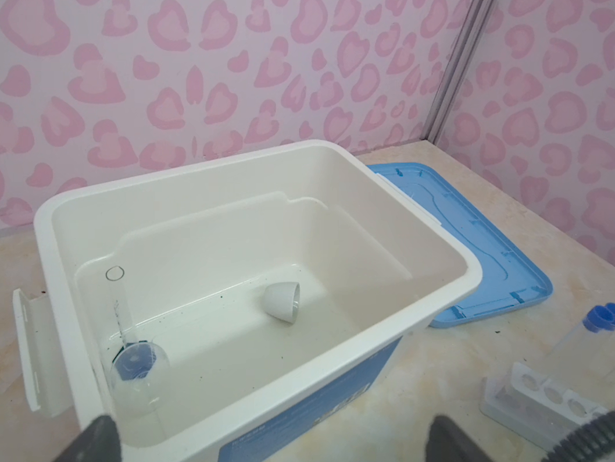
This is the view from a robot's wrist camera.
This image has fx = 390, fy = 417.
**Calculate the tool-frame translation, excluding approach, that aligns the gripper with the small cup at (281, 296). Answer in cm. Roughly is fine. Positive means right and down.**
(2, 21)

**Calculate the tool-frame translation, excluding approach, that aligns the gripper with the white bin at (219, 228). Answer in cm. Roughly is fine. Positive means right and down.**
(-5, 12)

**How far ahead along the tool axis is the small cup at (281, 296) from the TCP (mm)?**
325

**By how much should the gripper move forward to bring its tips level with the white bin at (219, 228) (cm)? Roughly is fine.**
33

